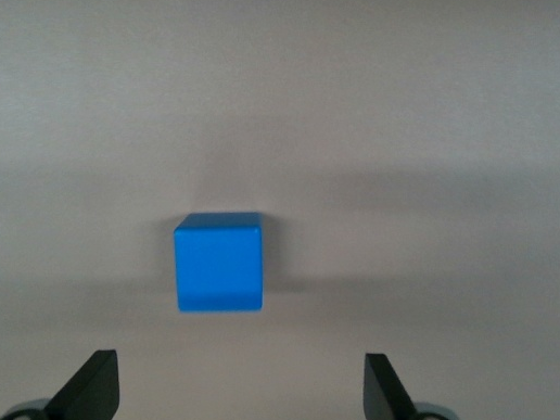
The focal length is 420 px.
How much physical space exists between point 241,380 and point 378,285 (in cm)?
12.0

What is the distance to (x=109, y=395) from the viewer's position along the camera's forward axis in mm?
140

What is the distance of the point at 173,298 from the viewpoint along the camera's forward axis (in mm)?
291

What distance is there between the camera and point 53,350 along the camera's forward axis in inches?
11.56

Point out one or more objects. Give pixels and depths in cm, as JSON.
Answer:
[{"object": "blue block", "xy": [218, 263], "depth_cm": 23.7}]

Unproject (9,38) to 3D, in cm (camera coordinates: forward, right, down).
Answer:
(25.6, -16.8, -10.7)

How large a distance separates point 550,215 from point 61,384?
1.205 feet

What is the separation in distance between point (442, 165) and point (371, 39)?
0.094 metres

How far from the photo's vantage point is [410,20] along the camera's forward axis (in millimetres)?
265

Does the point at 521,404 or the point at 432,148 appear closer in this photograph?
the point at 432,148

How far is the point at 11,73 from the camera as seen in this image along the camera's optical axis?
260mm

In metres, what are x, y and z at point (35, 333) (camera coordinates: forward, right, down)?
(0.291, -0.173, 0.087)

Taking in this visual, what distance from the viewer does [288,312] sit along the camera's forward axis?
0.296 meters

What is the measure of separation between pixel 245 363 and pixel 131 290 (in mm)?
96

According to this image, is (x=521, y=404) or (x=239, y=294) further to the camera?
(x=521, y=404)

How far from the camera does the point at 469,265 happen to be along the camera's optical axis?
296 mm

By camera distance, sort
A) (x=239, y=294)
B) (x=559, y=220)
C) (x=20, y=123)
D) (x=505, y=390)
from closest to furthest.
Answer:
1. (x=239, y=294)
2. (x=20, y=123)
3. (x=559, y=220)
4. (x=505, y=390)

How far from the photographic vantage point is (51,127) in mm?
267
